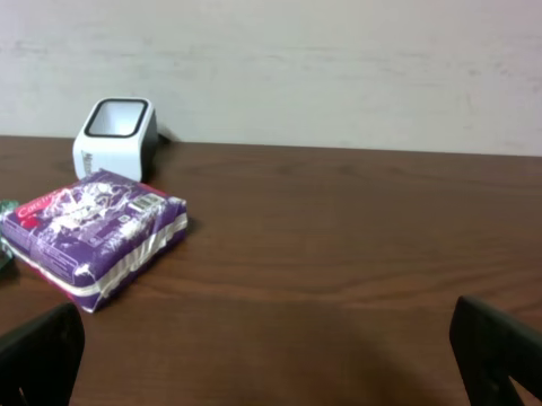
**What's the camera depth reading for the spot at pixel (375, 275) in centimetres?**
35.1 cm

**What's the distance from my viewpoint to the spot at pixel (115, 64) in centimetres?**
54.9 cm

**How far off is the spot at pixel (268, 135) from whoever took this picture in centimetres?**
60.3 cm

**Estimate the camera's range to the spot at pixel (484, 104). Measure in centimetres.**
56.8 cm

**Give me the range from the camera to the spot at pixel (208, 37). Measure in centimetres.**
52.6 cm

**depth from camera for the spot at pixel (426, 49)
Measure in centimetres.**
52.8 cm

